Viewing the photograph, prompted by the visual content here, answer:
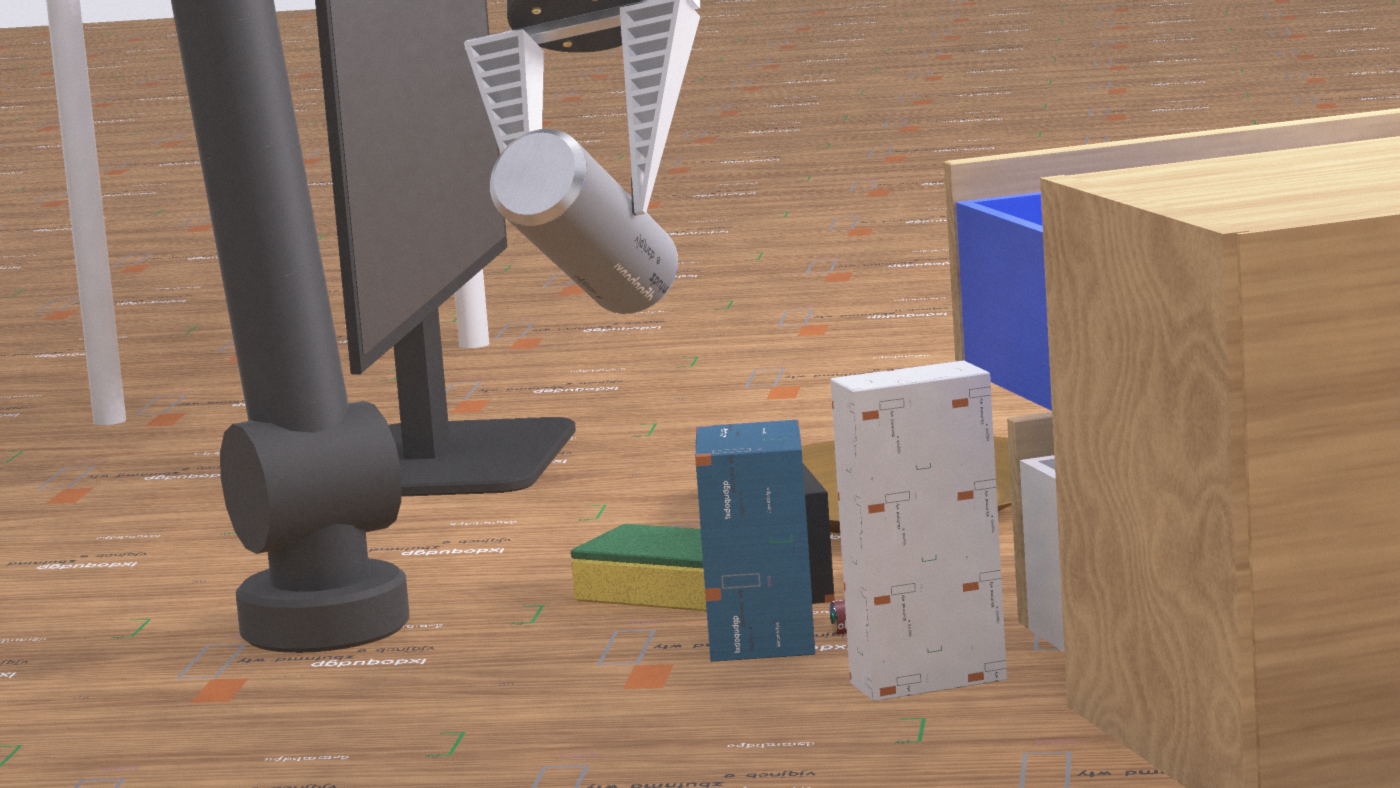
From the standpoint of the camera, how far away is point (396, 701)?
2.01 meters

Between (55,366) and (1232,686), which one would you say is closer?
(1232,686)

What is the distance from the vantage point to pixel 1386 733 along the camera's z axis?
1700mm

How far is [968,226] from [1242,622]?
1.423 feet

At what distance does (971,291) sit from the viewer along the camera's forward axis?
203.8 cm

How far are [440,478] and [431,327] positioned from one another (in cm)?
13.8

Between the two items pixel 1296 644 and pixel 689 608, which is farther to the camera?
pixel 689 608

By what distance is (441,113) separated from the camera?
8.645 ft

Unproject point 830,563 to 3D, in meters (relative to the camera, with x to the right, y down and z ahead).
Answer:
(0.084, 0.109, 2.155)

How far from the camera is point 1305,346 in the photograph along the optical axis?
1.65m

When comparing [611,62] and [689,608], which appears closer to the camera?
[689,608]

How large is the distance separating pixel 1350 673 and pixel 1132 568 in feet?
0.49

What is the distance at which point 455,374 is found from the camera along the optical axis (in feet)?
9.79

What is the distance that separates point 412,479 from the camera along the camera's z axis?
2.55 meters

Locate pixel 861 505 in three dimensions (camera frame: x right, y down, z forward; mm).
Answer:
(93, 64, 1920)

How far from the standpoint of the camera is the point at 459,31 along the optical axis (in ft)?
8.89

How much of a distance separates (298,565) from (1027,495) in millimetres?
479
